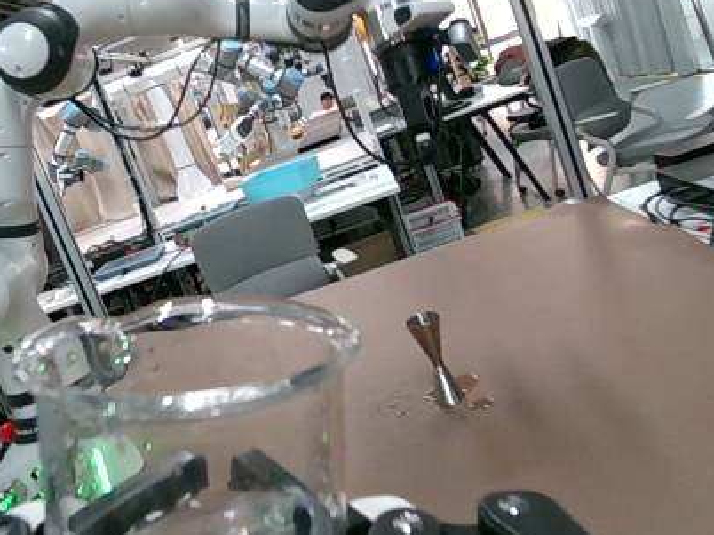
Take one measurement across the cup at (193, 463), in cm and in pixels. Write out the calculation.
Real span ~ 4.4 cm
Edge pixels: (43, 463), (341, 463)
Apparent span = 341 - 43 = 298 px
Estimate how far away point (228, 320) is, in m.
0.135
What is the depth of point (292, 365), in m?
0.125
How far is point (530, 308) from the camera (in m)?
1.081
